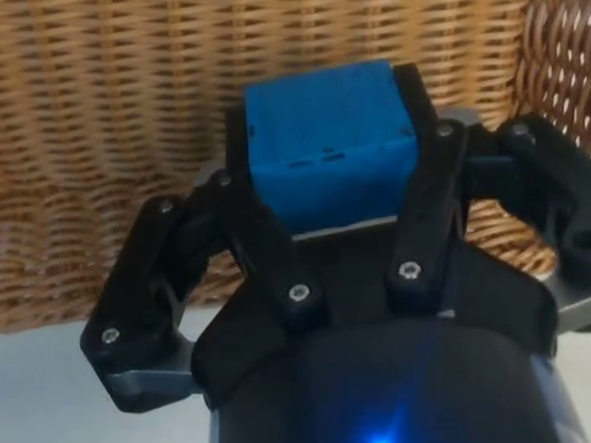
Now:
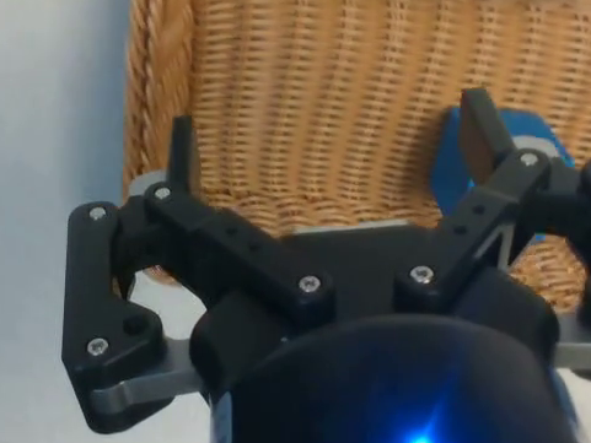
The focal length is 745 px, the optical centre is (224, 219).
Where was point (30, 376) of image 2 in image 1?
out of view
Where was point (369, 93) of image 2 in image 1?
[159, 29]
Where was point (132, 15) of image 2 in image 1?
out of view
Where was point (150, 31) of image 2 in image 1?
out of view
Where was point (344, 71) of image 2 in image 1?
[112, 4]
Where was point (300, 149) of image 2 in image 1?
[96, 120]
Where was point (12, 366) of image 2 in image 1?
out of view
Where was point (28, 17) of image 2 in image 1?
out of view
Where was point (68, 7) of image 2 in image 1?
out of view
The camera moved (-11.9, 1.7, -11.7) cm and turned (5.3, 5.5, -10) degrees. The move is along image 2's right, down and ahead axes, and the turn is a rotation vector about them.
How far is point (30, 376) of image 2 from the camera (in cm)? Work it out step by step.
Match in image 1: out of view, so can't triangulate
Depth ≈ 53.1 cm
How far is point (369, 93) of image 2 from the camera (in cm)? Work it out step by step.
Match in image 1: (159, 29)
Lens distortion: small
Corrected for the turn = (159, 29) rotated by (-5.3, -5.5, 10) degrees = (116, 85)
Parallax in x = 116 − 369 = -253 px
Pixels from centre = 116 − 224 = -108 px
Depth = (focal length × move right − pixels from centre × move ahead) / parallax = (745 × (-11.9) − (-108) × (-11.7)) / (-253) = (-8865.5 − 1263.6) / (-253) = -10129.1 / (-253) = 40.0 cm
